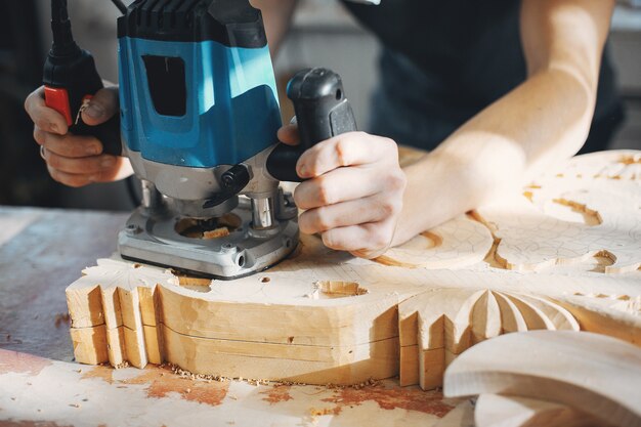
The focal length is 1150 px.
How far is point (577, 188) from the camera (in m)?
1.19
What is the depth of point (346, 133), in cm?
96.2
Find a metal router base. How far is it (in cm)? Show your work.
Location: (202, 250)
Edge pixels: (118, 240), (294, 248)
Apparent span = sqrt((294 - 118)**2 + (248 - 240)**2) = 176 px
Physical span ~ 16.0 cm
Depth = focal length * physical span / apparent span = 1150 * 16.0 / 176 = 104.5 cm
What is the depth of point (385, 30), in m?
1.46
